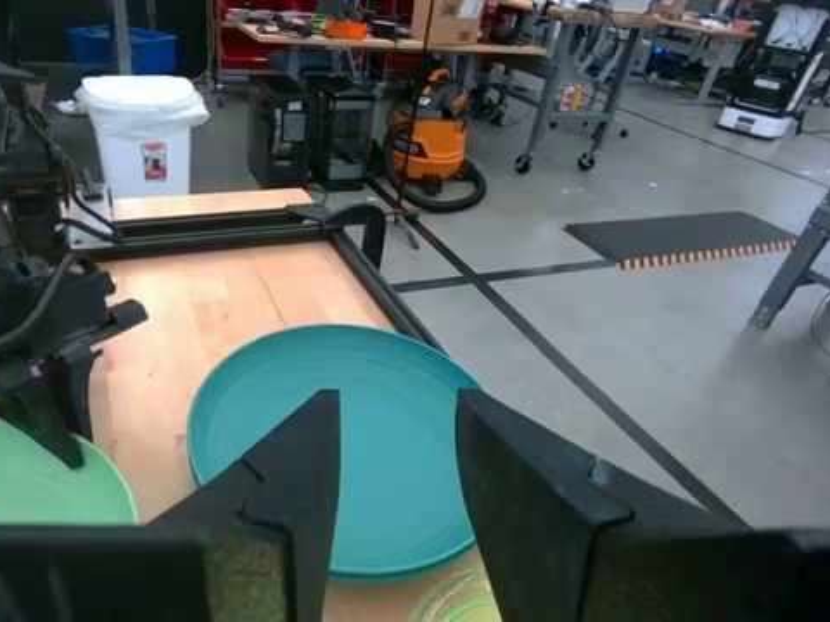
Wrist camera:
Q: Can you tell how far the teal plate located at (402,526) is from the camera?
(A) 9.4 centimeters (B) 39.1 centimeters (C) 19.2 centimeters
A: B
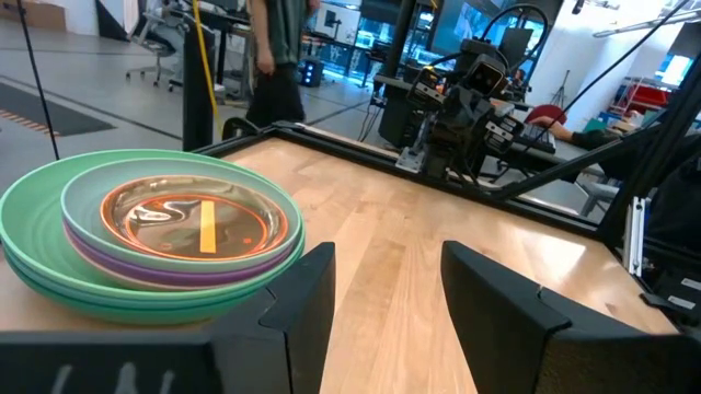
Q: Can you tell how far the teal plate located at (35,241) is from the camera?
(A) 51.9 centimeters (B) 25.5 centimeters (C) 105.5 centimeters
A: B
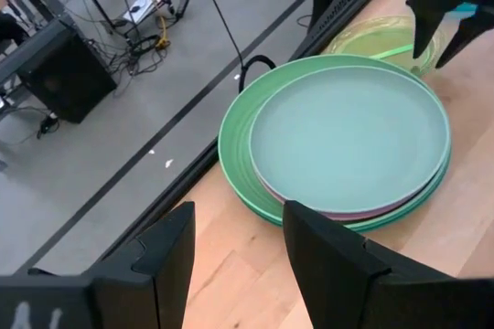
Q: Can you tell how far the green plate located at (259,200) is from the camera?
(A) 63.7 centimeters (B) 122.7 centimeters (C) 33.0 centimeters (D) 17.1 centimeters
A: C
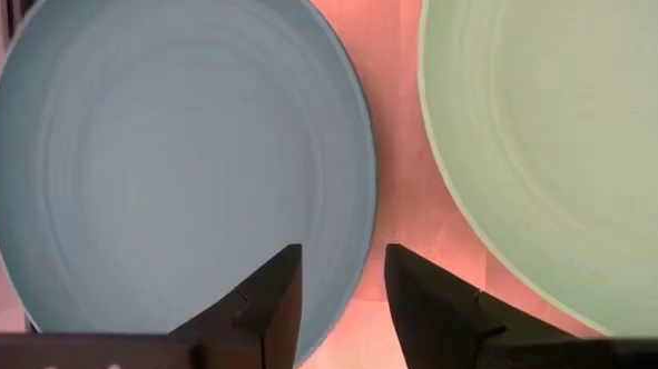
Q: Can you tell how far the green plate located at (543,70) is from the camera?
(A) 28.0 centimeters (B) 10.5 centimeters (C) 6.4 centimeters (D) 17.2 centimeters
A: D
